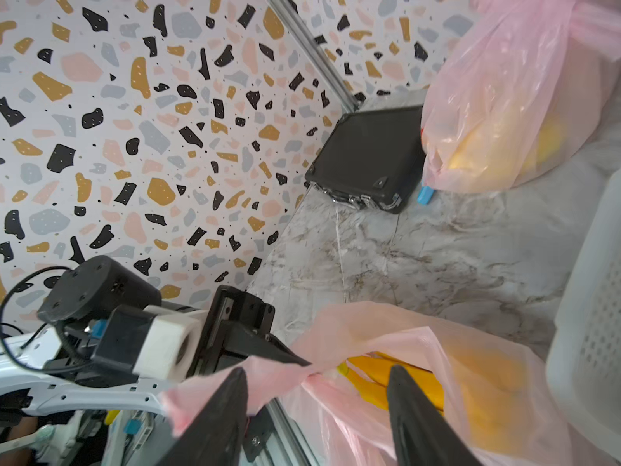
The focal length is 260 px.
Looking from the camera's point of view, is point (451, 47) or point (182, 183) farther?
point (182, 183)

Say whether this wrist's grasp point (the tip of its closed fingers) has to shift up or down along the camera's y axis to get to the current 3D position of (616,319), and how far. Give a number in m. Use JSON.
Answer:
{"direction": "down", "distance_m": 0.021}

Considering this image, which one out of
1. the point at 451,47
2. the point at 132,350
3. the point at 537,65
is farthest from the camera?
the point at 451,47

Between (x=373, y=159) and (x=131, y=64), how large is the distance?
1.824ft

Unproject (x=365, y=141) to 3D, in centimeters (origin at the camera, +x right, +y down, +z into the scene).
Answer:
(12.3, -19.1, 57.8)

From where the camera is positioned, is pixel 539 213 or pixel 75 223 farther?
pixel 75 223

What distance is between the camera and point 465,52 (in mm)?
318

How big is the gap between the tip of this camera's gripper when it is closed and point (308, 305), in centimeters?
46.7

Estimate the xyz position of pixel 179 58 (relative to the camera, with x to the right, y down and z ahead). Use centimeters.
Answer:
(-30.3, -37.6, 61.1)

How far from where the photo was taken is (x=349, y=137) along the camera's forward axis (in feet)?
2.071

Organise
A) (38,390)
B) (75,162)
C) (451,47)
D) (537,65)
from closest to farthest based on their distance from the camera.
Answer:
(537,65)
(38,390)
(451,47)
(75,162)

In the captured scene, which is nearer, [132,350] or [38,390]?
[132,350]

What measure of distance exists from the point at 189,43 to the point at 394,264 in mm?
650

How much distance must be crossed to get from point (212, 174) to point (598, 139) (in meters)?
0.744

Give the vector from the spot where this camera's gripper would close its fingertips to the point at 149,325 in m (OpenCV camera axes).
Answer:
(-0.097, 0.000, 0.060)

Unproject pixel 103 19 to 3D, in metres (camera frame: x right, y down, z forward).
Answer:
(-0.417, -0.402, 0.535)

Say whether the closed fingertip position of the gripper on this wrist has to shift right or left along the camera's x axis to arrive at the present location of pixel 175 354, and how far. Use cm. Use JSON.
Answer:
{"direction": "left", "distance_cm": 8.0}

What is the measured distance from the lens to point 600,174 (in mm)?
310

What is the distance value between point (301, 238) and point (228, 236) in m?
0.233

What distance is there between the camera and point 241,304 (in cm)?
24.9

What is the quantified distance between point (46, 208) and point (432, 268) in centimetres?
76.8

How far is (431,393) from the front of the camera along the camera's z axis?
0.803 ft

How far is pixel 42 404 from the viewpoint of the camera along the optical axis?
375 millimetres

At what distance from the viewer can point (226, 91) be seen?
2.215 feet

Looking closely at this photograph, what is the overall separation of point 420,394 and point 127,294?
0.795 ft

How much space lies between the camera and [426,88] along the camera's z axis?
2.072ft

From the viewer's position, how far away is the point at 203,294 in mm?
774
